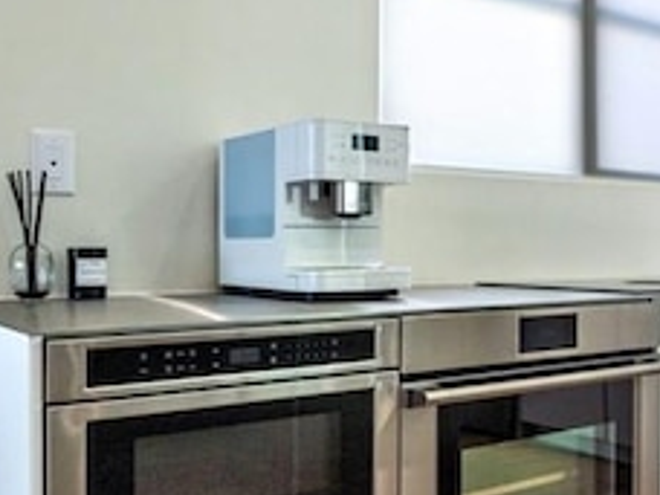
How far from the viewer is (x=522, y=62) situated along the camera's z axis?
2.79 meters

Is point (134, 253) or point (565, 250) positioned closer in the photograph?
point (134, 253)

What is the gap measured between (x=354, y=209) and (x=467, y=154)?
950 mm

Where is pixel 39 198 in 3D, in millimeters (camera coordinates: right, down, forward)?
(-618, -104, 1798)

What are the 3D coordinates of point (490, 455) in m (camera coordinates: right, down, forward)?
(0.32, 0.42, 1.73)

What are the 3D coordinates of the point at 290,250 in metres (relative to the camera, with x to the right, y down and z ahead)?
(-0.08, 0.01, 1.78)

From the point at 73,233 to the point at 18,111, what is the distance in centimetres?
28

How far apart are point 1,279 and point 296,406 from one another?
754mm

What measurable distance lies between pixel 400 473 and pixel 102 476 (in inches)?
22.2

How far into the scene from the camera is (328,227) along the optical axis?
182 cm

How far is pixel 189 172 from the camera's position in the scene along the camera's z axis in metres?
2.04

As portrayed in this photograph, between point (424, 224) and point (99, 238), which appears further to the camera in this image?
point (424, 224)

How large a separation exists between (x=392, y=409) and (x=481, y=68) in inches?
57.7

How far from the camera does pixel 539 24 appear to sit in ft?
9.31

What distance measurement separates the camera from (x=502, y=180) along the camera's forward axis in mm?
2643

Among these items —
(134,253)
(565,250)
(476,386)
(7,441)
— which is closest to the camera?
(7,441)

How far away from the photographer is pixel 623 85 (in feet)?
10.1

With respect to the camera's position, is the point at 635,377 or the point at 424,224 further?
the point at 424,224

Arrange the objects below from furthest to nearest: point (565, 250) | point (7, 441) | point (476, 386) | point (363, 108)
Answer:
1. point (565, 250)
2. point (363, 108)
3. point (476, 386)
4. point (7, 441)

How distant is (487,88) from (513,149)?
0.21m

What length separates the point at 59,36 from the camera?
6.09ft

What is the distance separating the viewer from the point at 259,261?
1.87 metres

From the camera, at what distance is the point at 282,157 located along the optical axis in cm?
178
